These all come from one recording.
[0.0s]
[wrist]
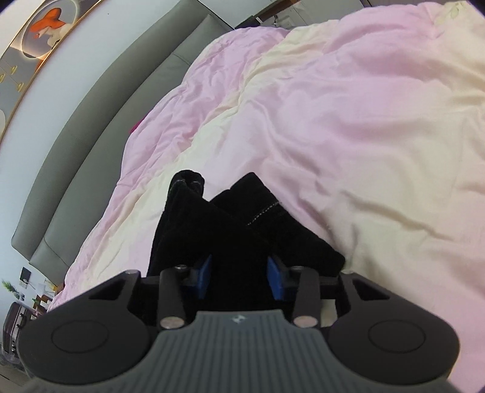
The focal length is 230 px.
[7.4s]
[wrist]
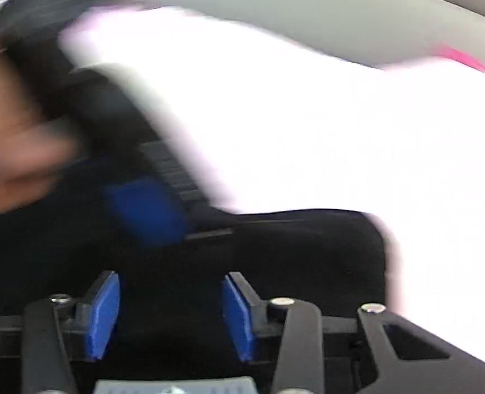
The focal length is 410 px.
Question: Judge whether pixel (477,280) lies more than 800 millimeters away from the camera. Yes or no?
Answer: no

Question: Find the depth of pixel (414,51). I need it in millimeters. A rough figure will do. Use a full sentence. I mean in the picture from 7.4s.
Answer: The distance between the lens and pixel (414,51) is 950 millimeters.

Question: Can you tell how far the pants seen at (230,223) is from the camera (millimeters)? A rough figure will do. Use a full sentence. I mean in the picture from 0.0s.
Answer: Measured from the camera, the pants seen at (230,223) is 120 millimeters away.

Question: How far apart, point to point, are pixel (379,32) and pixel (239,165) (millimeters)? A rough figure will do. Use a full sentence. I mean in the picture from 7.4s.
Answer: In the real scene, pixel (379,32) and pixel (239,165) are separated by 735 millimeters, point to point.

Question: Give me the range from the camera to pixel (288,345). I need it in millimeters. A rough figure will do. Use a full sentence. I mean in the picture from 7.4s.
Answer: The camera sees pixel (288,345) at a depth of 78 millimeters.

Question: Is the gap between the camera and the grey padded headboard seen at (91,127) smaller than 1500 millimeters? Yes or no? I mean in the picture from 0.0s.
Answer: yes

